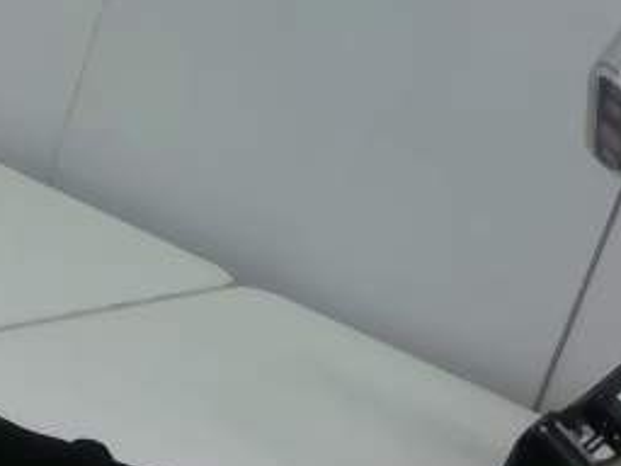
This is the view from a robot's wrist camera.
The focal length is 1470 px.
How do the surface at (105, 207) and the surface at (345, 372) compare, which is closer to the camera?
The surface at (345, 372)
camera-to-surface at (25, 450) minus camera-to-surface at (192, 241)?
Roughly -44.6 cm
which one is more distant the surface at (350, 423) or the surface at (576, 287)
The surface at (576, 287)
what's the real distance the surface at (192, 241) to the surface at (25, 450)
Roughly 45.3 cm
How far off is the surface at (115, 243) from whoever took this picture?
Roughly 93.2 cm
